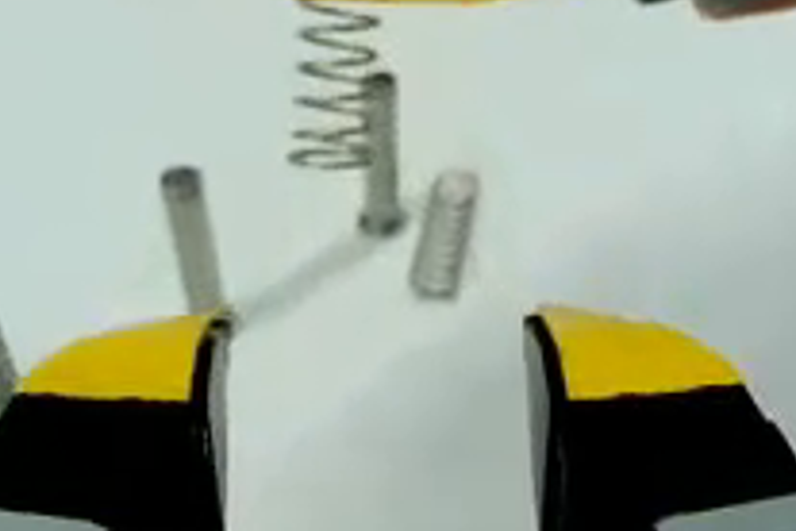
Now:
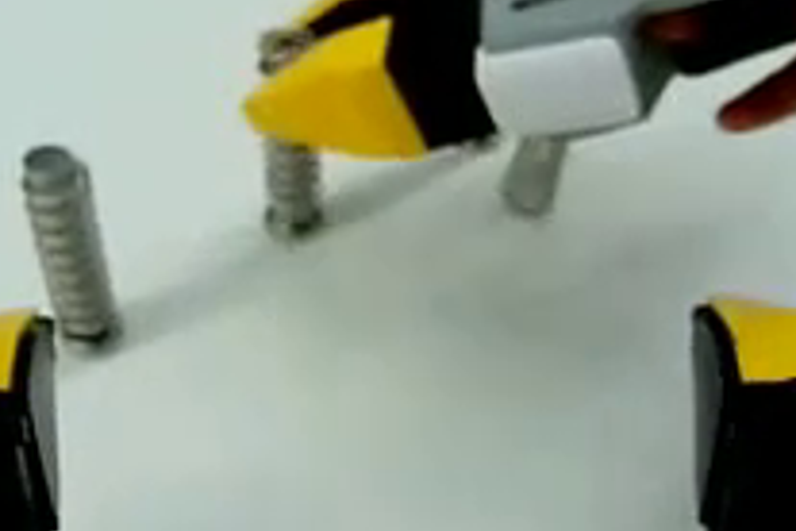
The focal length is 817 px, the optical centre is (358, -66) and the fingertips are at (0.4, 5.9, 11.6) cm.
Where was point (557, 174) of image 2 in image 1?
[463, 248]
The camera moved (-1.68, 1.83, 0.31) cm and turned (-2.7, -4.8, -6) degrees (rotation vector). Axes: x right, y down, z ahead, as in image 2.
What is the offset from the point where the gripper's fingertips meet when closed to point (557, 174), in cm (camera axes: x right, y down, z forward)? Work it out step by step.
Same point in image 1: (463, 248)
Lens distortion: too large to triangulate
Depth ≈ 24.3 cm
Right of the camera ≈ 6.2 cm
Down from the camera ≈ 7.5 cm
From the fingertips = (right, down, depth) - fingertips = (6.2, 7.5, 24.3) - (0.4, 5.9, 11.6) = (5.8, 1.6, 12.7) cm
Between the fingers? no
